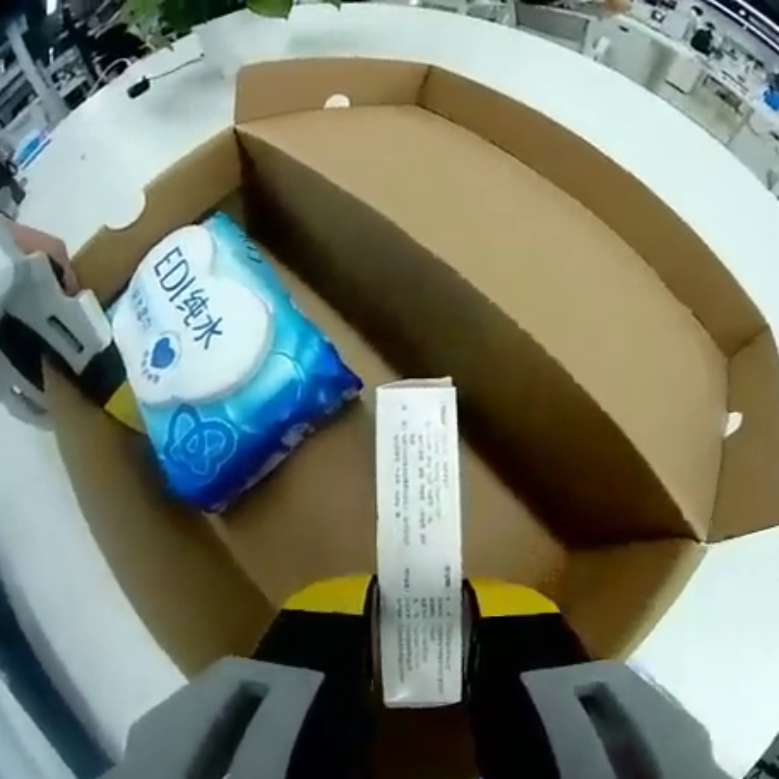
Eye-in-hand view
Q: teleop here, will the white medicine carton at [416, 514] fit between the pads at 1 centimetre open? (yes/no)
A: No.
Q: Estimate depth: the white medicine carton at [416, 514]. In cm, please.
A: I'd estimate 11.6 centimetres.
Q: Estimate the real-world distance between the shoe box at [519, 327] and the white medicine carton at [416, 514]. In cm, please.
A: Somewhere around 6.8 centimetres.
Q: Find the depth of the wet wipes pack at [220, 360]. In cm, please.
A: It's roughly 13.0 centimetres from the lens.
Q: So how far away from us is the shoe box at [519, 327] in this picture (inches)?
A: Depth: 4.0 inches.
